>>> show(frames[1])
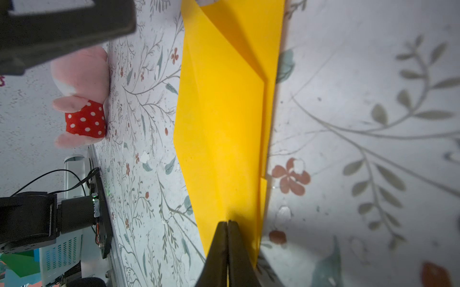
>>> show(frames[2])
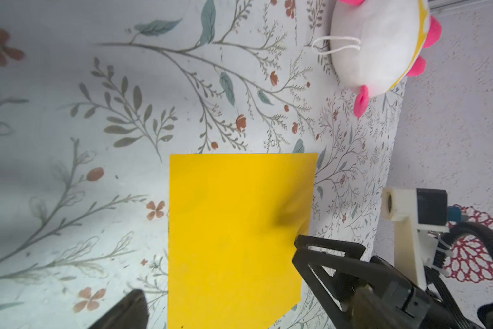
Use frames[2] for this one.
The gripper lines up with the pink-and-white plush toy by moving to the right.
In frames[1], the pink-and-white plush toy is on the left.
